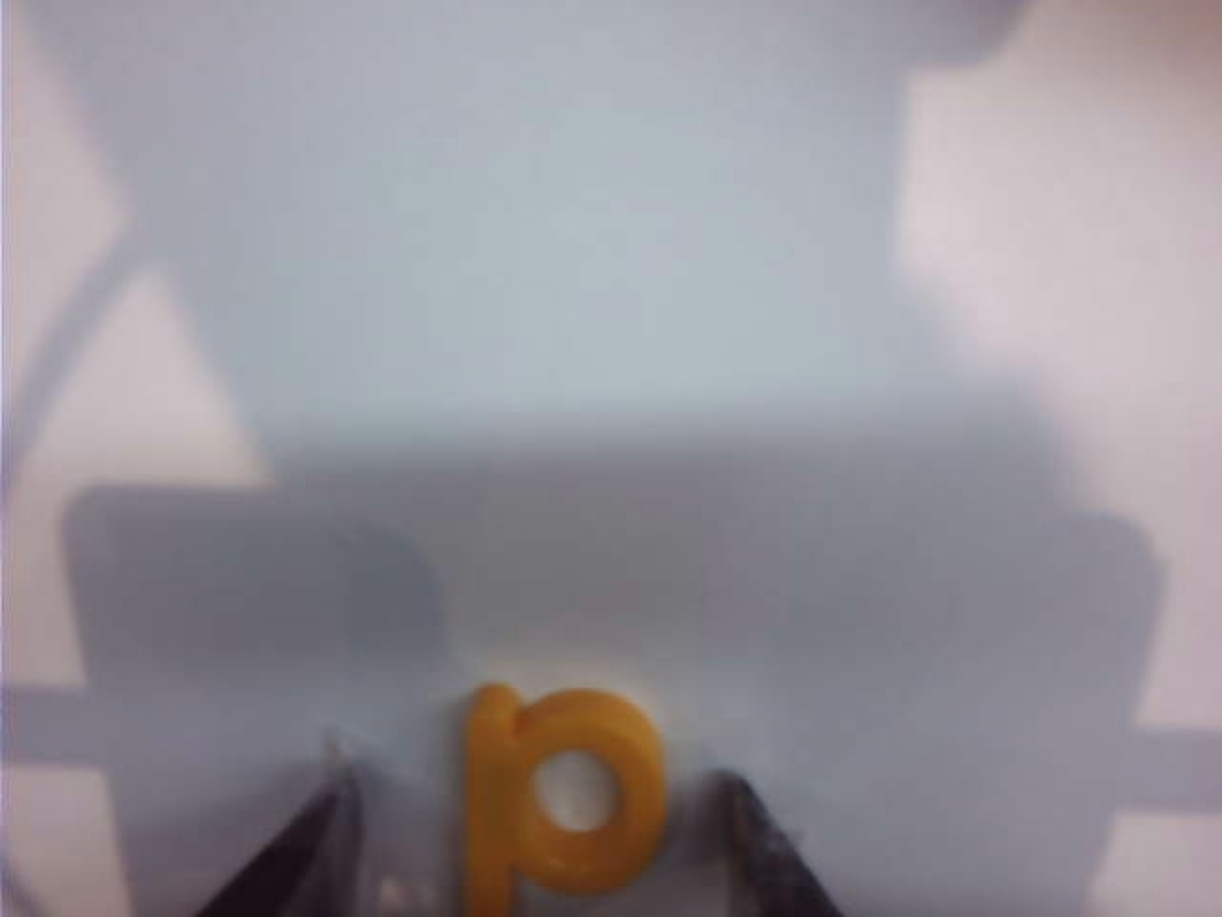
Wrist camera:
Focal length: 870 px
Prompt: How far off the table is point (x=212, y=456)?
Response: ~0.0 centimetres

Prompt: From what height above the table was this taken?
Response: ~8.8 centimetres

